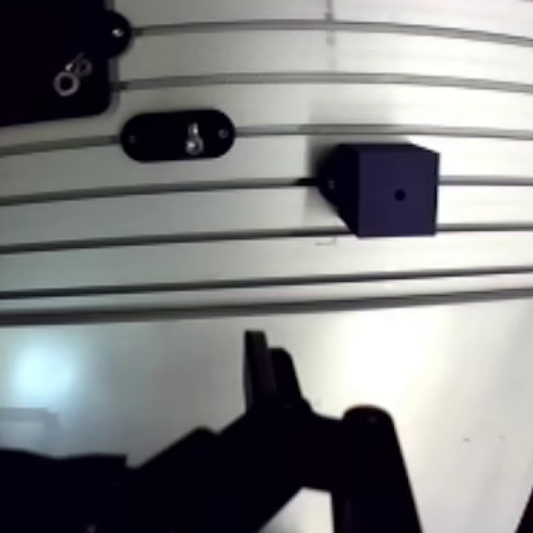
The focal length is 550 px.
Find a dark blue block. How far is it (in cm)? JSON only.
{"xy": [376, 176], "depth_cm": 43.6}
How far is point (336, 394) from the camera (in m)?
0.581
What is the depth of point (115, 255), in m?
0.533
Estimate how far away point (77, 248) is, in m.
0.533
